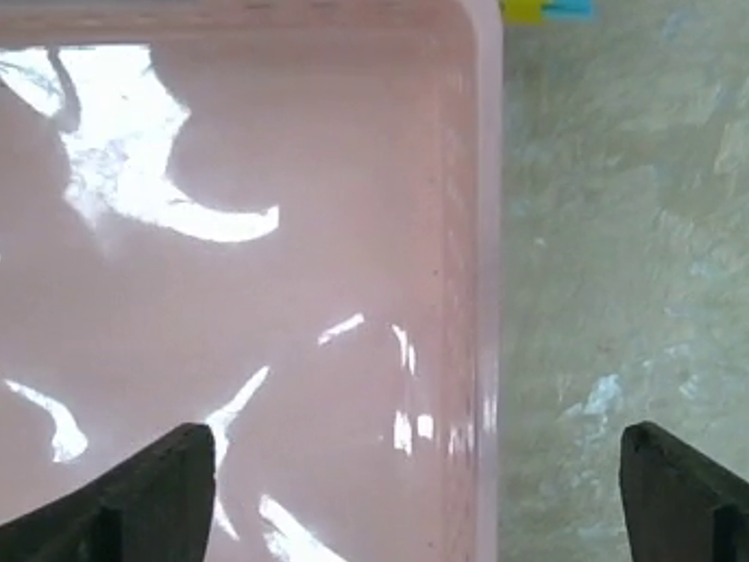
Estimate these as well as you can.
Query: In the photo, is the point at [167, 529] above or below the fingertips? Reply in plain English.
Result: The point at [167, 529] appears below the fingertips in the photo.
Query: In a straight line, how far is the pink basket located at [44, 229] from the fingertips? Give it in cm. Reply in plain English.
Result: I'd put it at 17.5 cm.
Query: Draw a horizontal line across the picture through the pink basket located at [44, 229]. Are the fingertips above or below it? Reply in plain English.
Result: The fingertips appear below the pink basket located at [44, 229] in the picture.
